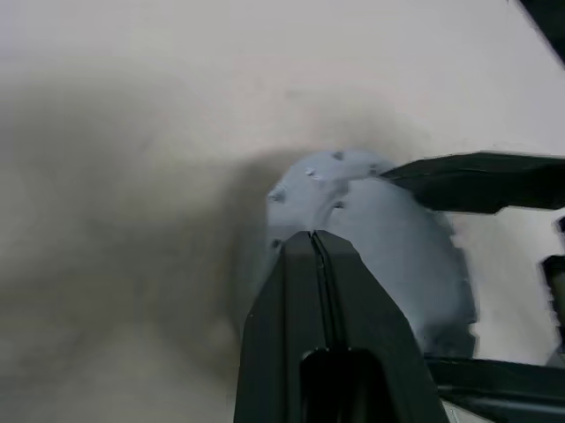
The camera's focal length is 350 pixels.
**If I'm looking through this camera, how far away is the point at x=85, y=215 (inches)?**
Estimated at 4.6 in.

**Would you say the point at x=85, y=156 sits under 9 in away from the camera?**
Yes.

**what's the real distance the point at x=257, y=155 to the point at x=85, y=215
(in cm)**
Roughly 7.5 cm.

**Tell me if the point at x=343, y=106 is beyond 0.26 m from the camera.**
No.

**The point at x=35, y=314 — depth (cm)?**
The point at x=35, y=314 sits about 10.1 cm away.

